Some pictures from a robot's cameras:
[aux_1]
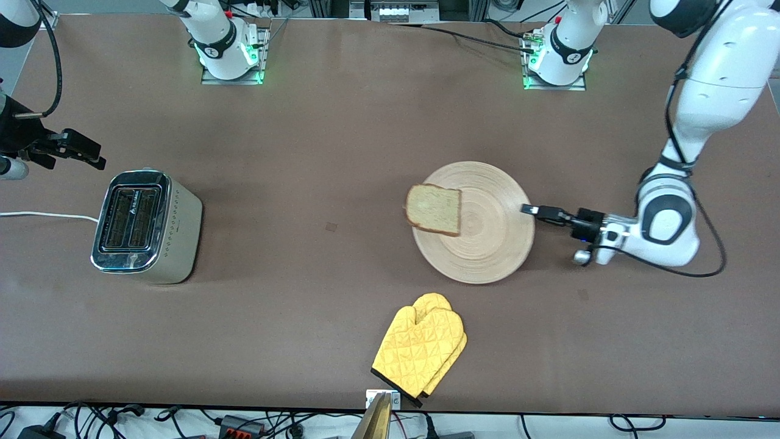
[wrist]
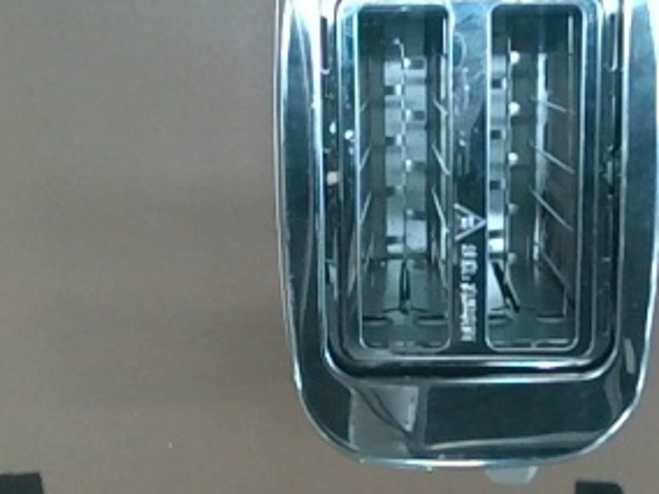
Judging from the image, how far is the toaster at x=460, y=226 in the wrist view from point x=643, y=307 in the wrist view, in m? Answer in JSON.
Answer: {"result_m": 0.084}
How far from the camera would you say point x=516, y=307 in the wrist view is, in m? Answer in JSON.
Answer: {"result_m": 0.421}
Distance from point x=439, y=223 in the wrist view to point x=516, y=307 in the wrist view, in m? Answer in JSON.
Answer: {"result_m": 0.073}
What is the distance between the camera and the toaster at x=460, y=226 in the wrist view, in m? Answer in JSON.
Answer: {"result_m": 0.362}
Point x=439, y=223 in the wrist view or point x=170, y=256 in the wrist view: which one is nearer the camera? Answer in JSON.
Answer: {"result": "point x=439, y=223 in the wrist view"}
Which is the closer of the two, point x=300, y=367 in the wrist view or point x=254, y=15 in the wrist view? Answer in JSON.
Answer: {"result": "point x=300, y=367 in the wrist view"}
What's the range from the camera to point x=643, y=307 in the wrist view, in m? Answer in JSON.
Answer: {"result_m": 0.368}
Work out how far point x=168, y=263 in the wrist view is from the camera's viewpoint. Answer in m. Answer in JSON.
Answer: {"result_m": 0.564}
